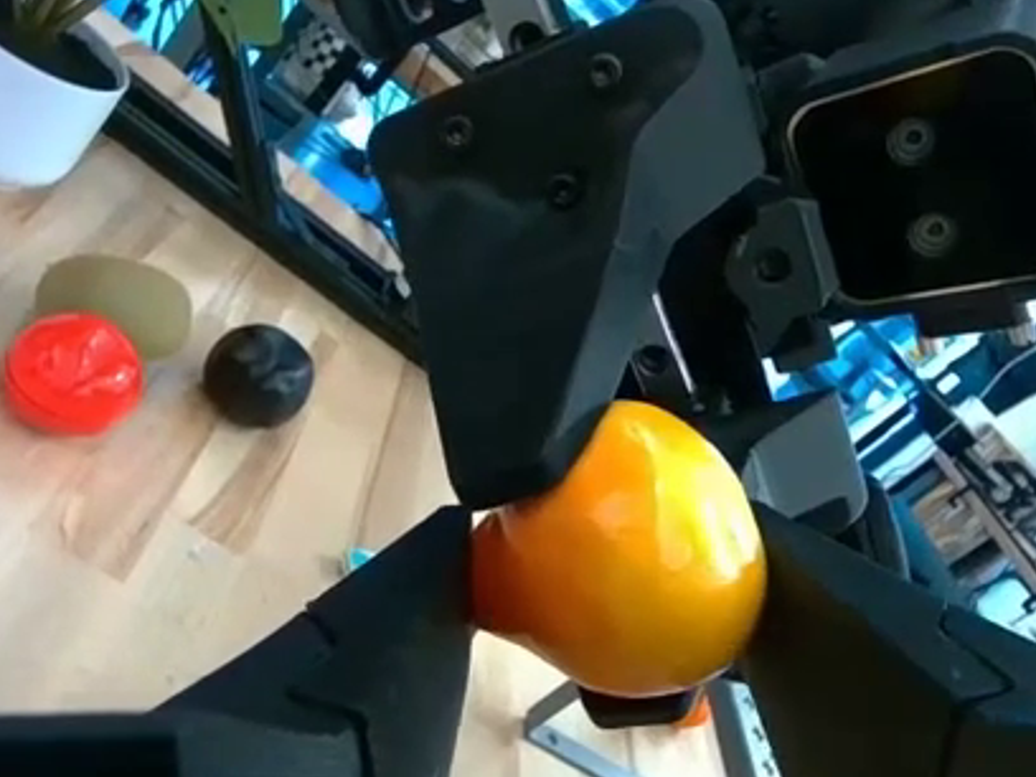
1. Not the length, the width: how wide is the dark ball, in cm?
~5.7cm
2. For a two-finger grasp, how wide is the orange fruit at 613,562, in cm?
~2.7cm
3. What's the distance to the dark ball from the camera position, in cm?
~44.4cm
